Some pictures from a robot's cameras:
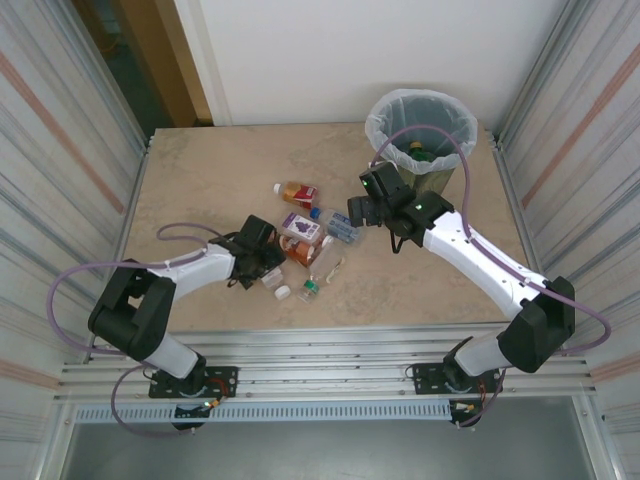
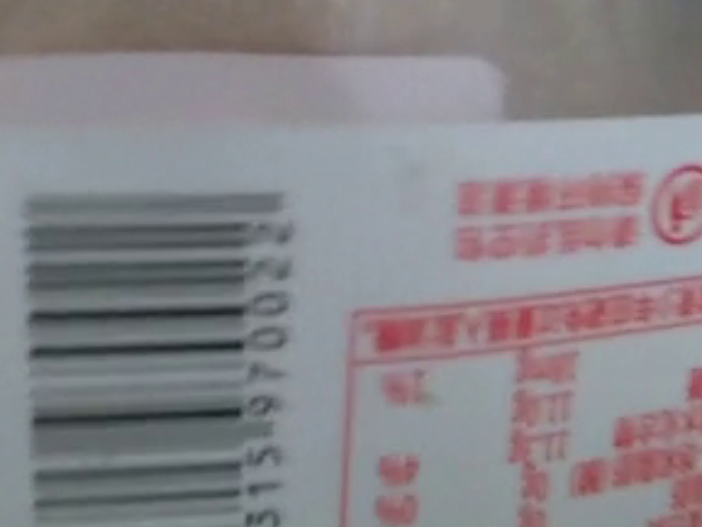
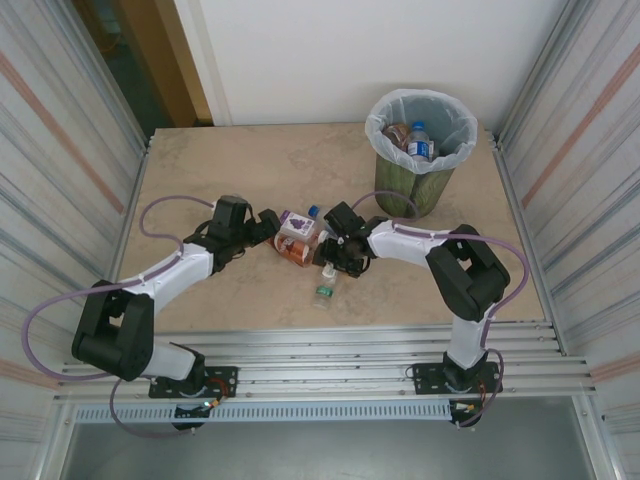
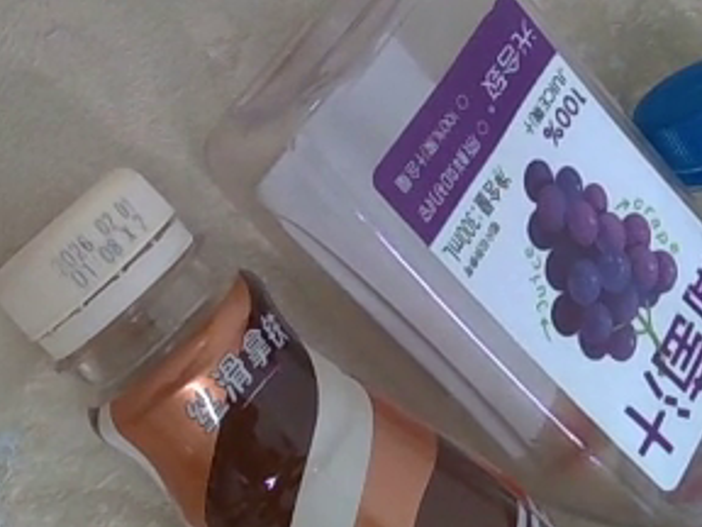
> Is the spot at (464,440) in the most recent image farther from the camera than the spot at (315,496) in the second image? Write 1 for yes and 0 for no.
1
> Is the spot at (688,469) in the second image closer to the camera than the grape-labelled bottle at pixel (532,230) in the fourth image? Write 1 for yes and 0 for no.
1
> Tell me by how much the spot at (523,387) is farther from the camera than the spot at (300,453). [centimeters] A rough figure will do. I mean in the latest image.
3 cm
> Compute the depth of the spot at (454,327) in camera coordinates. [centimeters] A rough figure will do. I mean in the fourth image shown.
18 cm
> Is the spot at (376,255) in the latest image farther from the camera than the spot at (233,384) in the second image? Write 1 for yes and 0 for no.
1
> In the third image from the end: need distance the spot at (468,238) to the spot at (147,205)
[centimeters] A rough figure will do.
2 cm
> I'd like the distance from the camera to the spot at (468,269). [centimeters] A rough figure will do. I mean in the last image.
18 cm
